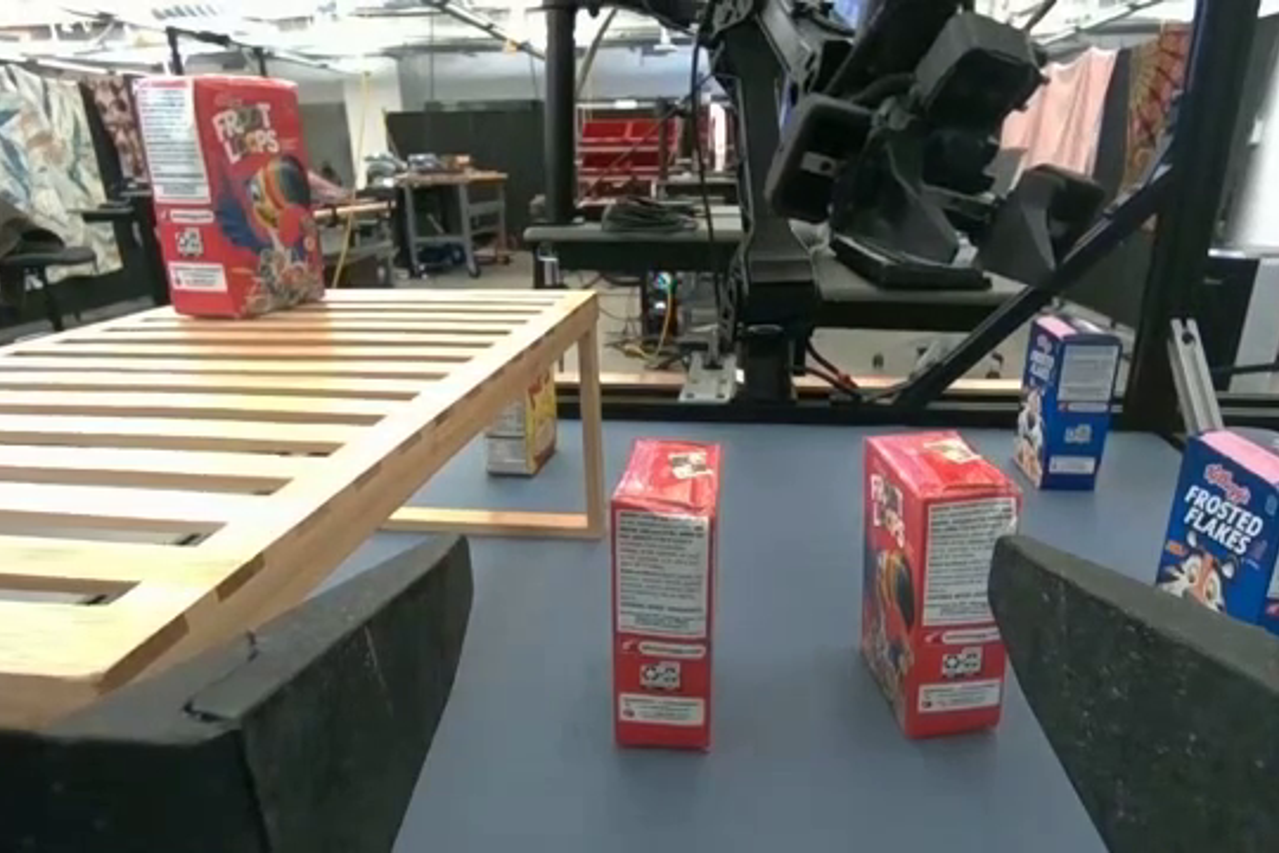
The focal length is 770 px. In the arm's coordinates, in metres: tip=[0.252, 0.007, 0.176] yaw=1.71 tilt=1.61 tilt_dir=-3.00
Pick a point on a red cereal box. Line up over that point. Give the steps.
Red cereal box: at (671, 482)
Spot straight below the gripper: (732, 710)
Offset right in the picture ≈ -0.009 m
Offset up in the picture ≈ 0.196 m
Picture right, in the arm's axes = (cos(yaw), sin(yaw)) = (cos(1.71), sin(1.71)) = (-0.139, 0.990)
Picture up, in the arm's axes = (-sin(yaw), cos(yaw)) = (-0.990, -0.139)
Move = offset right * picture right + offset up * picture up = -0.009 * (-0.139, 0.990) + 0.196 * (-0.990, -0.139) = (-0.193, -0.036) m
Goal = tip + move = (0.252, 0.007) + (-0.193, -0.036) = (0.059, -0.029) m
Length of the move = sqrt((-0.193)^2 + (-0.036)^2) = 0.196 m
Already lined up (within 0.02 m)? 0.196 >= 0.02, so no
